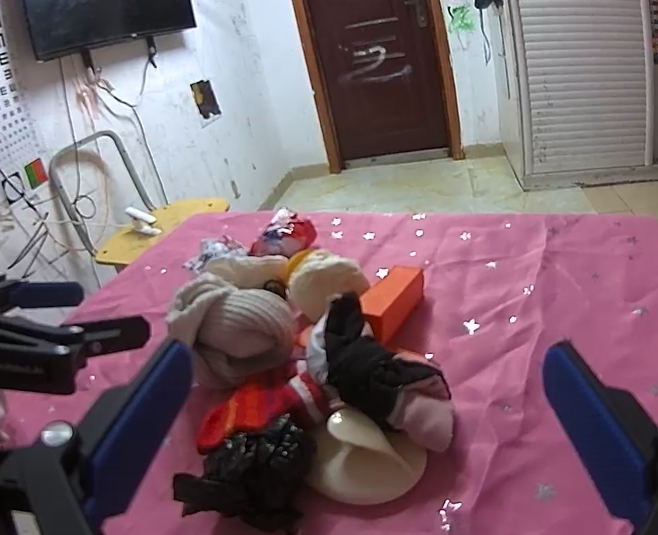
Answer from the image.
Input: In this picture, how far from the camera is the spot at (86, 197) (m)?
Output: 1.153 meters
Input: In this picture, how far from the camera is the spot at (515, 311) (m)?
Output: 0.278 meters
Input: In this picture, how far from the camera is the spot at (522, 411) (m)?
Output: 0.208 meters
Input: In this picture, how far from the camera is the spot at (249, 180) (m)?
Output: 2.318 meters
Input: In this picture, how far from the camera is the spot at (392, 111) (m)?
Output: 2.559 meters
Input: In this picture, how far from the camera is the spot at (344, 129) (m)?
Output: 2.688 meters
